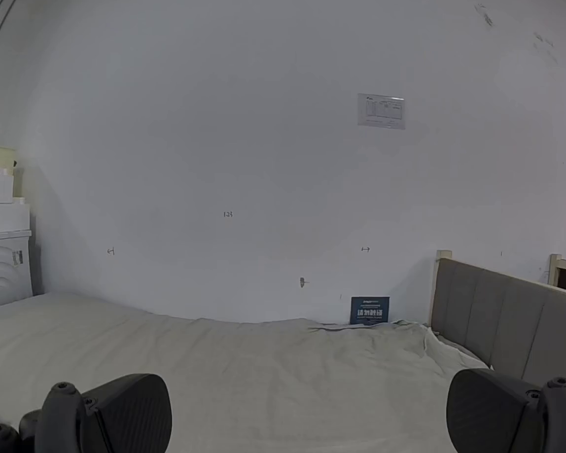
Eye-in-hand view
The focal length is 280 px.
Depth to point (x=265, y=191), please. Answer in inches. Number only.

47.8

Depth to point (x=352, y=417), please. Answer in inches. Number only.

20.0

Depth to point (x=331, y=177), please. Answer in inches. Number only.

46.8

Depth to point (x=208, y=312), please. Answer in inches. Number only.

48.6

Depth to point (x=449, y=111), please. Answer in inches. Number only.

44.6

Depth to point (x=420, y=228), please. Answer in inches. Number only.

45.6

